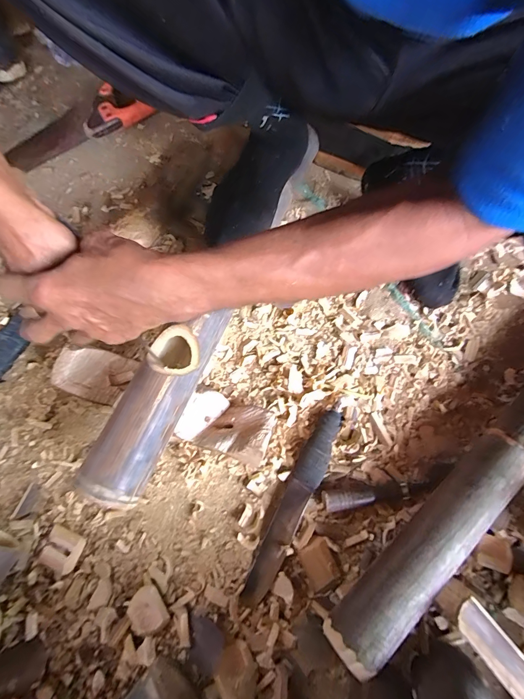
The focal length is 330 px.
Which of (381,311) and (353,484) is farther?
(381,311)

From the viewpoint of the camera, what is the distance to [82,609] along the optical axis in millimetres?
401

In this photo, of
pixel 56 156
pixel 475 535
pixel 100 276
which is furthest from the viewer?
pixel 56 156

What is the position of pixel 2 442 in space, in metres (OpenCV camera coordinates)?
(-0.361, 0.129, 0.461)

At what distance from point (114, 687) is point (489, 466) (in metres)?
0.500

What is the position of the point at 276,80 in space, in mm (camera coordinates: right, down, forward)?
(14, -252, 310)

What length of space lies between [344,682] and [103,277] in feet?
1.659

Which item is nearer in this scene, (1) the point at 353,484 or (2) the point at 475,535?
(2) the point at 475,535

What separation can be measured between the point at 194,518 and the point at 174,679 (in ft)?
0.502

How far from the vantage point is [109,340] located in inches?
11.80

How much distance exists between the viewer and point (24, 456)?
0.457 metres

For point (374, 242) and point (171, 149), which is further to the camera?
point (171, 149)

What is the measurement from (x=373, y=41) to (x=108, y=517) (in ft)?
1.958

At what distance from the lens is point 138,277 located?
245 mm

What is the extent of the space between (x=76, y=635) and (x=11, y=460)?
23.2 centimetres

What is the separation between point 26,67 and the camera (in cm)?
66.2

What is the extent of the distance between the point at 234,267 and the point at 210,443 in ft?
0.858

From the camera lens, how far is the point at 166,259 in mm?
244

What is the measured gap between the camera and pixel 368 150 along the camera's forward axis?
1.793 feet

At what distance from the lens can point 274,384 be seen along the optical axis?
19.05 inches

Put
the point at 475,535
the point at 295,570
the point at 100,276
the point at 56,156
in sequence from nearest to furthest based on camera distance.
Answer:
the point at 100,276, the point at 475,535, the point at 295,570, the point at 56,156

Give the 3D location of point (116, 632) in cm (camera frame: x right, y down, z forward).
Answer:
(-17.1, 33.3, 39.1)

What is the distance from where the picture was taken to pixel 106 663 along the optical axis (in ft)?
1.268
